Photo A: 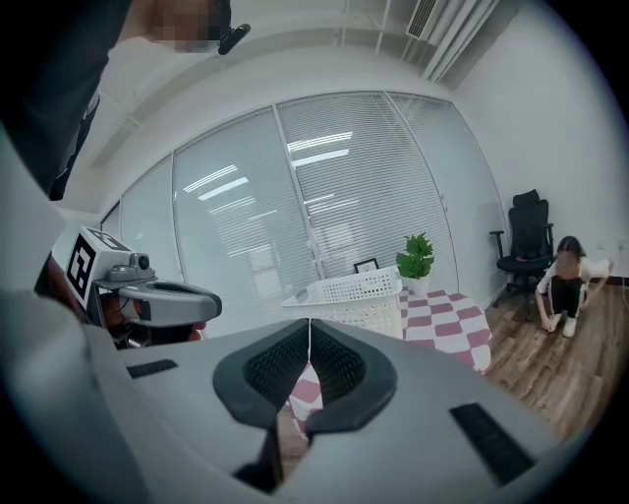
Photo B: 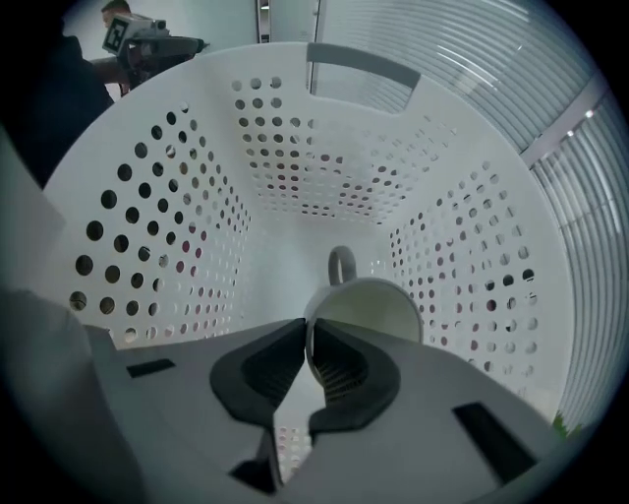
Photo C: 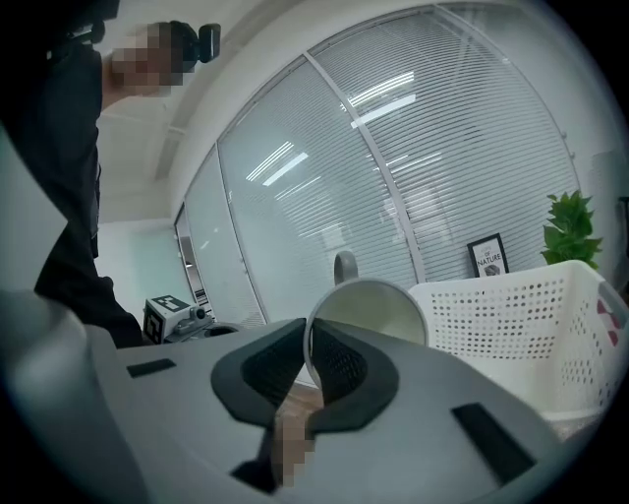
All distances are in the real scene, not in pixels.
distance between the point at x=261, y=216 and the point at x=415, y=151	94.6 centimeters
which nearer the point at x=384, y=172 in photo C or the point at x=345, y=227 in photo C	the point at x=384, y=172 in photo C
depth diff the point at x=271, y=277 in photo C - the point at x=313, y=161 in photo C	27.9 centimeters
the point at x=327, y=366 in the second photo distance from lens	8.4 centimeters
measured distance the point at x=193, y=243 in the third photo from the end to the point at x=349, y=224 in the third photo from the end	122.4 centimeters
